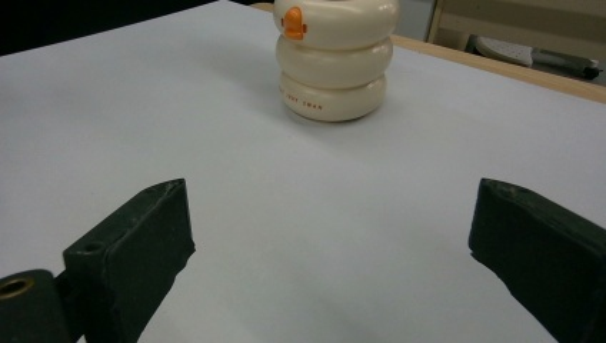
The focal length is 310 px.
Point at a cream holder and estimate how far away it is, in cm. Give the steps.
Position in the image: (333, 47)
Edges: (277, 60), (389, 60)
Size in the image = 389 - 277 = 112 px
Real size: about 9.3 cm
Depth = focal length * real size / size in the image = 310 * 9.3 / 112 = 25.7 cm
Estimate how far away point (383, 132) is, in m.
0.270
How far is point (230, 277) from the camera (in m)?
0.172
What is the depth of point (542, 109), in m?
0.295
